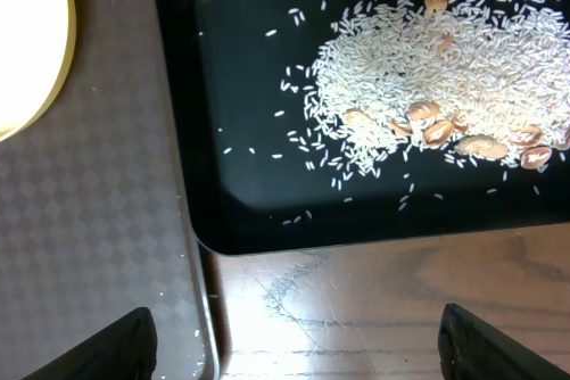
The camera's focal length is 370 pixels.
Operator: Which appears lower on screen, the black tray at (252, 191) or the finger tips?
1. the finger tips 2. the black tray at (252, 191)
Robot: 1.
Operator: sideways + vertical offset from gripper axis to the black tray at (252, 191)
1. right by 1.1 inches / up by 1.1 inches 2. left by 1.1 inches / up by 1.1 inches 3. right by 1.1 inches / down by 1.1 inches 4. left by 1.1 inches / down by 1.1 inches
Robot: 4.
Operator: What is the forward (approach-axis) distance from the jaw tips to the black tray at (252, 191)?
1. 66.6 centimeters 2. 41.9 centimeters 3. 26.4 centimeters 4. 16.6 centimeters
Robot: 4.
